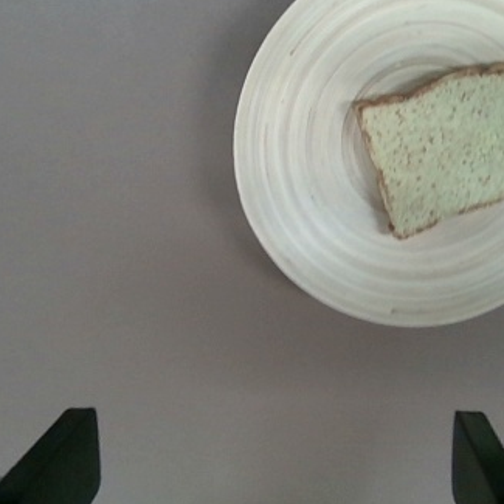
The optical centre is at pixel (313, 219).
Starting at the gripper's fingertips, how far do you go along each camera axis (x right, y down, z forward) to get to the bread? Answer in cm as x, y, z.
(12.2, -12.2, 30.9)

